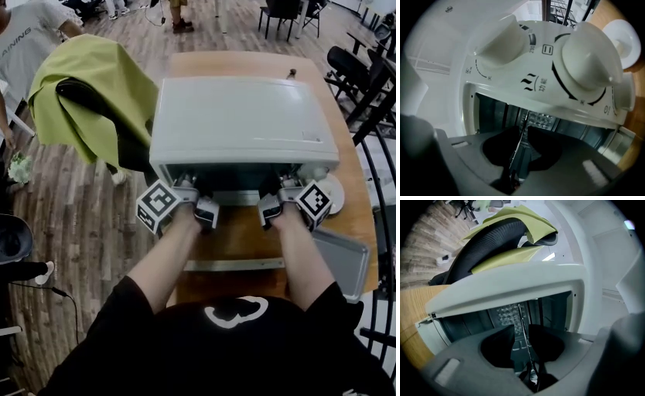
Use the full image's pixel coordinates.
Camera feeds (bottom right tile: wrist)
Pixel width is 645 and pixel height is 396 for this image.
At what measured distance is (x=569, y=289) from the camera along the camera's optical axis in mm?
50

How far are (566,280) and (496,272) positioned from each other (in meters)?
0.056

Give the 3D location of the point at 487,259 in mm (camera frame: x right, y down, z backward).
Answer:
(-150, -163, -202)

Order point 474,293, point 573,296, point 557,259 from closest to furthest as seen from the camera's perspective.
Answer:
point 474,293
point 573,296
point 557,259

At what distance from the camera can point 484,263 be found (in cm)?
20.0

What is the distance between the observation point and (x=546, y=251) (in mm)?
2562

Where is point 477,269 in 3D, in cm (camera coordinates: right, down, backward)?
(-19.2, -11.8, -19.9)

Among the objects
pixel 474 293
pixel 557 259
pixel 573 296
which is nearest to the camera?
pixel 474 293

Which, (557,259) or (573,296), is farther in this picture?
(557,259)

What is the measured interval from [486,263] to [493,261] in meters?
0.030

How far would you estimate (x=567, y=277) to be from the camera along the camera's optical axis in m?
0.042

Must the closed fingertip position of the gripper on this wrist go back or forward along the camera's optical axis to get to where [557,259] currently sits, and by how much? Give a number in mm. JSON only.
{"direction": "forward", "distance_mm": 2174}

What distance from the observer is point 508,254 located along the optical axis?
0.214 metres

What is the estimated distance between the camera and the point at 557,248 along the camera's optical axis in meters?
1.957

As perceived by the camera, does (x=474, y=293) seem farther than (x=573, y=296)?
No

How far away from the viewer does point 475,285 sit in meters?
0.033

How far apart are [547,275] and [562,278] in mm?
16

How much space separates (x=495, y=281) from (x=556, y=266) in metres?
0.045

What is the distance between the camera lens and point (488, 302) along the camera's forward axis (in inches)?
1.55

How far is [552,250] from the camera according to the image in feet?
7.367

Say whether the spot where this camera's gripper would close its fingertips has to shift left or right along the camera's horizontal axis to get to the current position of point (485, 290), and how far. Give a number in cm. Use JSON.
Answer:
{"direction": "left", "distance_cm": 3.2}

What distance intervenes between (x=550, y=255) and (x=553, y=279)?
3134 millimetres

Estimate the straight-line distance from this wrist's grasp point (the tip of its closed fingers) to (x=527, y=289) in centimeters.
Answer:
9.1

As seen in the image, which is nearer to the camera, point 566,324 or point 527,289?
point 527,289

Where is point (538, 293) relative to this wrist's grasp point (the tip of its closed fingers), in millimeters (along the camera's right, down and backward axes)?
(5, -56, 66)

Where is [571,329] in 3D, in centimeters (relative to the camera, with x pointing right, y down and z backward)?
(7.3, 4.8, -6.3)

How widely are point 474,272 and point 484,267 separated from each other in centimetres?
5.0
